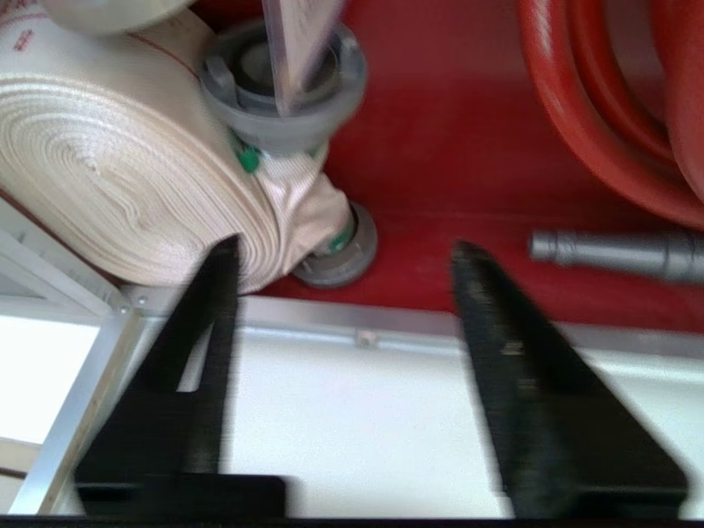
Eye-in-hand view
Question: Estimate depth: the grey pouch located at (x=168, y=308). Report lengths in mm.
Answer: This photo doesn't show any grey pouch.

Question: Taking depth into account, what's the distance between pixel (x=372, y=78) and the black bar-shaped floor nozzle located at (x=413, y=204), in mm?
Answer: I can't tell, because I don't see any black bar-shaped floor nozzle.

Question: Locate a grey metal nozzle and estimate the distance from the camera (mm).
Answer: (x=645, y=254), 429 millimeters

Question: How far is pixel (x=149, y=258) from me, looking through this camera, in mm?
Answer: 436 millimeters

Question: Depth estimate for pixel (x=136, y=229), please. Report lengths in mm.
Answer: 395 millimeters

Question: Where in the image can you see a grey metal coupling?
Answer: (x=269, y=129)

